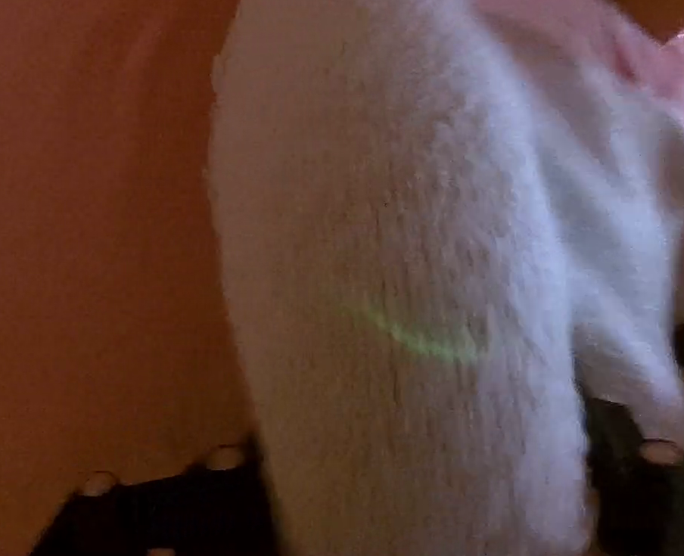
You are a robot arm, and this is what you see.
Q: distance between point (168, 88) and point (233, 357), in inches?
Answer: approximately 4.2in
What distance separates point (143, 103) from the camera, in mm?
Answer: approximately 164mm
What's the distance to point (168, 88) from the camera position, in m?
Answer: approximately 0.169m
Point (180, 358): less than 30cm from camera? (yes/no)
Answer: yes
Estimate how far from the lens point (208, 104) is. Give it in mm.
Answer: approximately 174mm
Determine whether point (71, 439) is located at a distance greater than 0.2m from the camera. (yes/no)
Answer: no
